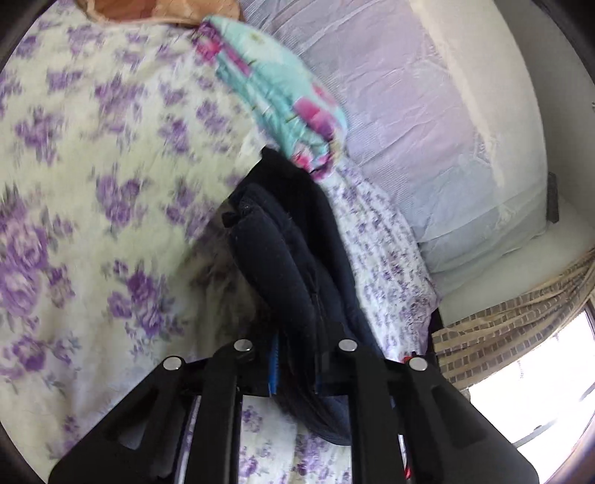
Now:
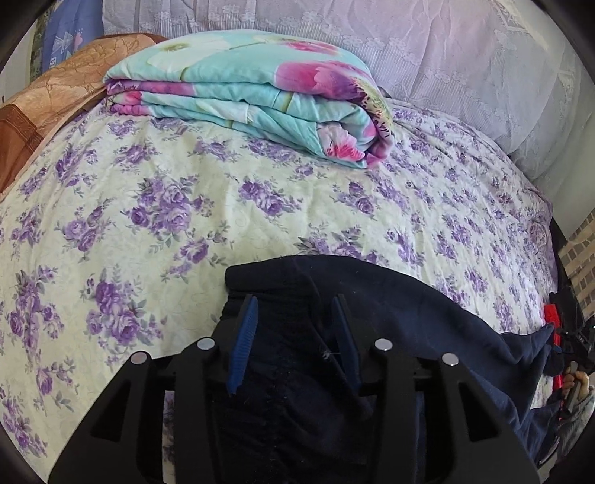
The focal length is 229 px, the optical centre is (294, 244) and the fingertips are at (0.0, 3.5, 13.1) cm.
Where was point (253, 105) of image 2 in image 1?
[273, 107]
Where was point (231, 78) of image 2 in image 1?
[274, 84]
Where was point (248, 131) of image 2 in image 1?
[260, 118]
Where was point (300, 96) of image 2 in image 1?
[300, 119]
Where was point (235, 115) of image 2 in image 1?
[260, 105]
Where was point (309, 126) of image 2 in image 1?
[293, 137]
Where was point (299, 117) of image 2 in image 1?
[291, 129]
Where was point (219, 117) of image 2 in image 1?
[250, 100]
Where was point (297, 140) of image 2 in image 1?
[281, 141]
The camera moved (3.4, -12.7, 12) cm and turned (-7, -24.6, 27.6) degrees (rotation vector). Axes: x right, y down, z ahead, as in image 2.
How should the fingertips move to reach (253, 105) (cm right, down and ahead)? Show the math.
Match in image 1: (273, 107)
Lens distortion: too large to triangulate
Estimated depth ≈ 23.5 cm
Right of the camera ≈ -4.9 cm
Down from the camera ≈ -16.6 cm
Offset = (right, down, depth) − fingertips = (-4.9, -16.6, 23.5) − (0.0, 3.5, 13.1) = (-4.9, -20.1, 10.4) cm
Between the fingers? no
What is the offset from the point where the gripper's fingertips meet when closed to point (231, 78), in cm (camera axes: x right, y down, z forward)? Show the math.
Match in image 1: (274, 84)
Lens distortion: too large to triangulate
Estimated depth ≈ 21.1 cm
Right of the camera ≈ -7.5 cm
Down from the camera ≈ -19.7 cm
Offset = (right, down, depth) − fingertips = (-7.5, -19.7, 21.1) − (0.0, 3.5, 13.1) = (-7.5, -23.2, 8.0) cm
Between the fingers? no
